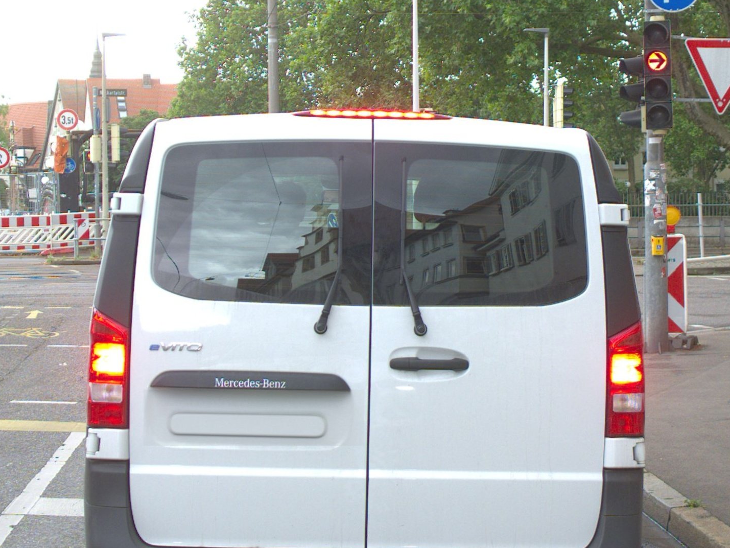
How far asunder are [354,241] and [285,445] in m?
0.67

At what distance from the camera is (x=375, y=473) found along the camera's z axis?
5462 millimetres

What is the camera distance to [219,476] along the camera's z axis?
5.44 metres

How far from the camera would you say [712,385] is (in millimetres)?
14928

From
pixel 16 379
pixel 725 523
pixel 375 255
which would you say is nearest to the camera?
pixel 375 255

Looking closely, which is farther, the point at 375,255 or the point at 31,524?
the point at 31,524

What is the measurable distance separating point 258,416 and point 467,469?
0.67m

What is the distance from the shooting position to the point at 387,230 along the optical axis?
17.9 feet

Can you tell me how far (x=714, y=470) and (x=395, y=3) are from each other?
41.2 metres

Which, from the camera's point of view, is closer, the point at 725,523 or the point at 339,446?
the point at 339,446

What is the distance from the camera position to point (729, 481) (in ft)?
31.6

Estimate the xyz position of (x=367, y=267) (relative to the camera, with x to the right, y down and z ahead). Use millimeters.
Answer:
(6, -20, 5485)

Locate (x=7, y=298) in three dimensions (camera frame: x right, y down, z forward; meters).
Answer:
(-5.38, 0.37, 26.33)

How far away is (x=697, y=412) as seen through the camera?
42.5 feet

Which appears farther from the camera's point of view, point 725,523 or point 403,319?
point 725,523

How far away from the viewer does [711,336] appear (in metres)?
20.5

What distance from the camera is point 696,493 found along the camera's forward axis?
9.24m

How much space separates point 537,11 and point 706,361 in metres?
25.8

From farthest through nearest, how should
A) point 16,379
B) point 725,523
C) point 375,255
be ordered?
point 16,379 > point 725,523 > point 375,255

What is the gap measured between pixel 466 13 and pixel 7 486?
118 feet

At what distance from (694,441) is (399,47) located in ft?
125

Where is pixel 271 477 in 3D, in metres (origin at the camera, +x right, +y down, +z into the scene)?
(-0.29, 0.63, 5.45)

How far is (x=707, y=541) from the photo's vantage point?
26.6ft
